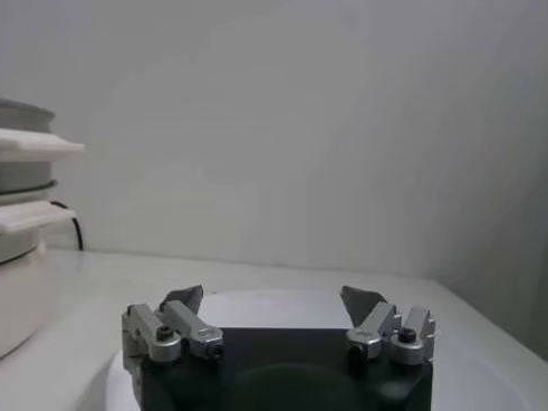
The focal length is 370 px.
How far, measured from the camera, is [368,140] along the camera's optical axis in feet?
2.043

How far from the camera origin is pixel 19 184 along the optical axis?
29.3cm

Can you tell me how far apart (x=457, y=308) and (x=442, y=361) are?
204 mm

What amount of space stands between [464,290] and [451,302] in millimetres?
135

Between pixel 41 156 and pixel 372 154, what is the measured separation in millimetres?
495

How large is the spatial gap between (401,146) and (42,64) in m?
0.624

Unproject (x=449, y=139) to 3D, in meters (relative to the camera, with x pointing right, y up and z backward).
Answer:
(0.294, 0.112, -0.628)

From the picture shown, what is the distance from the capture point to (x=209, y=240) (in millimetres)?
640

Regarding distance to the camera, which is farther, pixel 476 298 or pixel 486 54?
pixel 476 298

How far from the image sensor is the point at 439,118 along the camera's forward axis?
0.622 meters

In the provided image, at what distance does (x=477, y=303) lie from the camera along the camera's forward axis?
0.679m

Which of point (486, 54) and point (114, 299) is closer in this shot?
point (114, 299)

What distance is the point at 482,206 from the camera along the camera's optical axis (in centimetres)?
65.0

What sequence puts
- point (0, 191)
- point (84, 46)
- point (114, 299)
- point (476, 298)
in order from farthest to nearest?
point (476, 298), point (84, 46), point (114, 299), point (0, 191)

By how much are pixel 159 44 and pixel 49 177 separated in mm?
343

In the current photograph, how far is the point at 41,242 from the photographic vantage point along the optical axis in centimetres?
36.2

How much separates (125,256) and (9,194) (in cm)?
36.5

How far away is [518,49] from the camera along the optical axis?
0.608 metres

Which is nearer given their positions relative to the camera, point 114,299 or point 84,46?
point 114,299

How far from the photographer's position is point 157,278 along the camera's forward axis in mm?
538

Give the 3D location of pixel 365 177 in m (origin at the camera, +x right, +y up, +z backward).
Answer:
(0.155, 0.049, -0.633)

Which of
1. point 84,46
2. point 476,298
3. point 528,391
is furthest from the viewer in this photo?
point 476,298

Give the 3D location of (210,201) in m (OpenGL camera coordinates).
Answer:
(-0.111, 0.007, -0.630)
